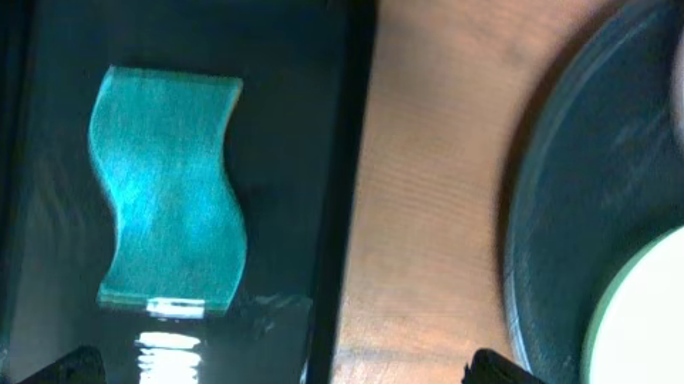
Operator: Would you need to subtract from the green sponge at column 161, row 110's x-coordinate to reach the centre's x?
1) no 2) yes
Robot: 1)
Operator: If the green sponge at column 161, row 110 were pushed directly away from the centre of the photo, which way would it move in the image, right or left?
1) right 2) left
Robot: 2)
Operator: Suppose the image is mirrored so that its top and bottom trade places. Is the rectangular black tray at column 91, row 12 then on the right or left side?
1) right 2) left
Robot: 2)
